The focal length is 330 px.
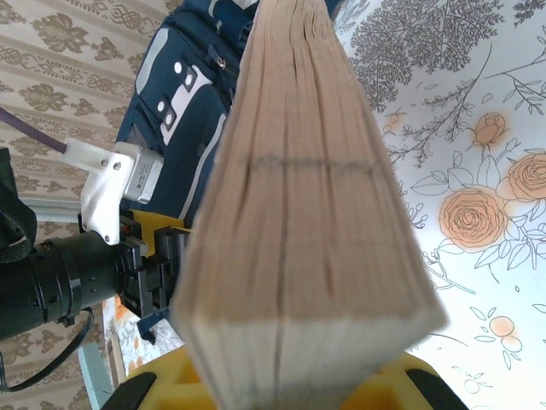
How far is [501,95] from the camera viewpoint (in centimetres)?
20.3

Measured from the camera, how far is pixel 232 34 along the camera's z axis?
36.6cm

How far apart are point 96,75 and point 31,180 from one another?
1.154 feet

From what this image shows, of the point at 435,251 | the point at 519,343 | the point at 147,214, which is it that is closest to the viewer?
the point at 519,343

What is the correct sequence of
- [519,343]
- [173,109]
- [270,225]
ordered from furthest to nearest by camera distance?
[173,109] → [519,343] → [270,225]

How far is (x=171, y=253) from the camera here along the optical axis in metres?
0.261

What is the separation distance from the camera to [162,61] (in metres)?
0.459

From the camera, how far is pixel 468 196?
0.694 feet

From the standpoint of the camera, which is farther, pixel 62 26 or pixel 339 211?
pixel 62 26

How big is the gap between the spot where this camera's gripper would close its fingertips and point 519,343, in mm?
170

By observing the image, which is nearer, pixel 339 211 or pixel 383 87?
pixel 339 211

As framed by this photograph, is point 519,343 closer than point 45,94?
Yes

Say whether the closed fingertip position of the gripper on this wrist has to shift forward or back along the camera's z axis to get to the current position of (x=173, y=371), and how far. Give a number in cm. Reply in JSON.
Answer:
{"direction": "back", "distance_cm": 3.0}

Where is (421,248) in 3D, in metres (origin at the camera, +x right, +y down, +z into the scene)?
(0.102, 0.030, 0.232)

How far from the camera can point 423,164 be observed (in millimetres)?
235

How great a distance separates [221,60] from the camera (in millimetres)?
371

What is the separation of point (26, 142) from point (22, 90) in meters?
0.138

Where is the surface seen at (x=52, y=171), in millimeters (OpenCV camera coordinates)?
(-512, -77, 756)

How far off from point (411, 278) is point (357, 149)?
27 millimetres

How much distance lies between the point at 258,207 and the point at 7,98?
2.342ft

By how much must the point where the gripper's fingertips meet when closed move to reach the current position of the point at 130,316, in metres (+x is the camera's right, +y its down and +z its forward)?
(-0.270, 0.172, 0.522)

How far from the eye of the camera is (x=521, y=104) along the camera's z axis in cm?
19.4

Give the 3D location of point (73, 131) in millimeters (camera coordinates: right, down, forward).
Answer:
(-412, -150, 673)

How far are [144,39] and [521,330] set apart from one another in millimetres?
615

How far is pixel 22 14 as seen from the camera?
0.468 meters

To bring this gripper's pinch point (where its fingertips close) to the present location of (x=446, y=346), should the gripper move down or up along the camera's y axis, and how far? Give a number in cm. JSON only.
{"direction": "down", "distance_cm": 5.6}
